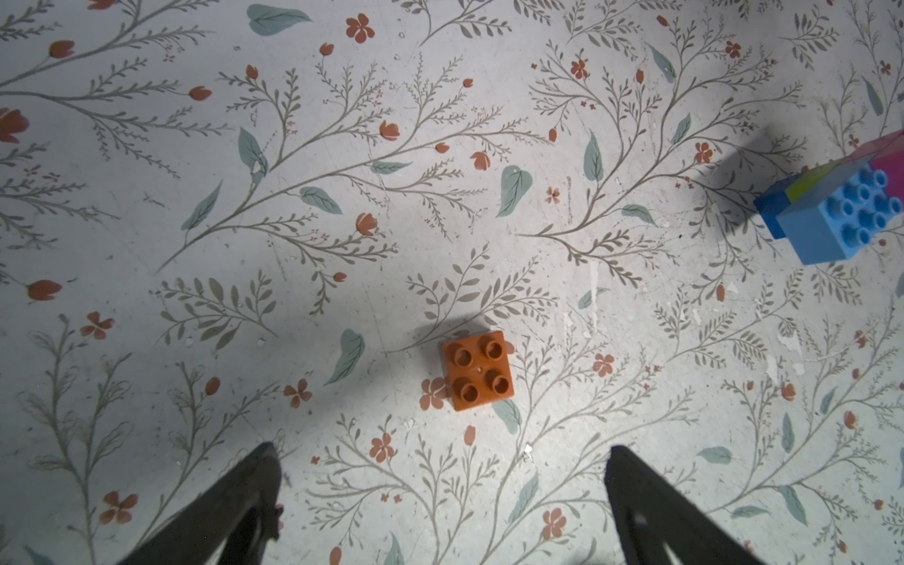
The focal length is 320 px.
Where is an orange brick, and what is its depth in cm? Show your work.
Position in the image: (477, 370)
Edge pixels: (444, 378), (509, 364)
Apparent span = √((509 - 444)² + (378 - 364)²) = 66 px
Actual span ≈ 3.4 cm
Distance from the camera = focal length × actual span / apparent span = 320 × 3.4 / 66 = 16.5 cm
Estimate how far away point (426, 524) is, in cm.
16.2
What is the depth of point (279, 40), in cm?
17.5
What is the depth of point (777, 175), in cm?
23.8
